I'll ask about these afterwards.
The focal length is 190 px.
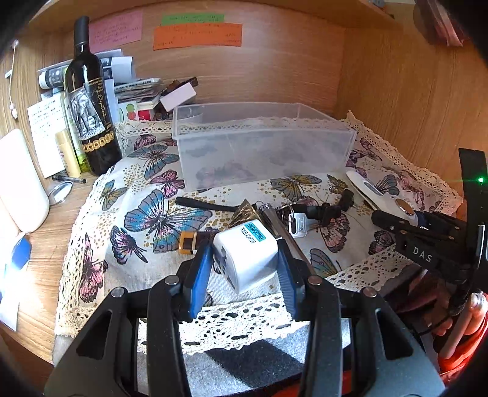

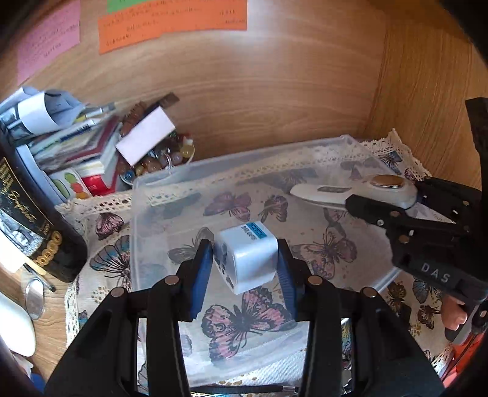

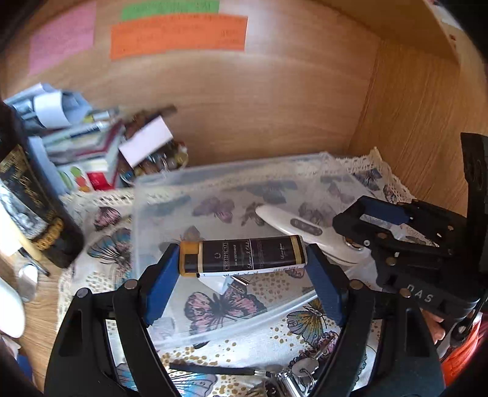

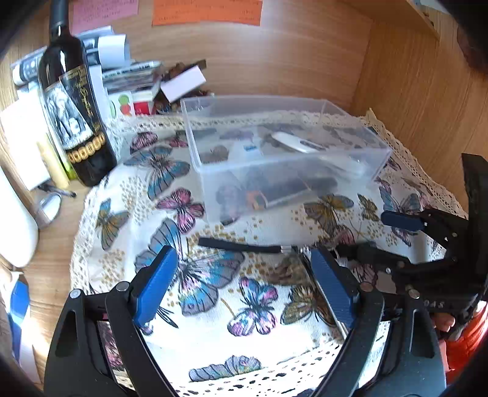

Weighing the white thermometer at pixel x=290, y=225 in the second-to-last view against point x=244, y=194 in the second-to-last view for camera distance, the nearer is the white thermometer at pixel x=290, y=225 in the second-to-last view.
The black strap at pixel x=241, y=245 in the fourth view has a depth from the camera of 16.8 cm.
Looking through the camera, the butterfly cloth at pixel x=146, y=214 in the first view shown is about 18.9 cm away.
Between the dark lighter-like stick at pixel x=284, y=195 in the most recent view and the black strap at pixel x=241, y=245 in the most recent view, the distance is 6.6 cm.
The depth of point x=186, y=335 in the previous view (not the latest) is 13.1 cm.
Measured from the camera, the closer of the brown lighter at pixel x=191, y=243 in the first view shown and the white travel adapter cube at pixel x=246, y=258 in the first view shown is the white travel adapter cube.
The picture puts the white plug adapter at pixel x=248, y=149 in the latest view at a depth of 20.2 cm.
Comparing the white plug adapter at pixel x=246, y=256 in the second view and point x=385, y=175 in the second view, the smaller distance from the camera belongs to the white plug adapter at pixel x=246, y=256 in the second view.
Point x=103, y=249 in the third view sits 17.0 cm from the camera.
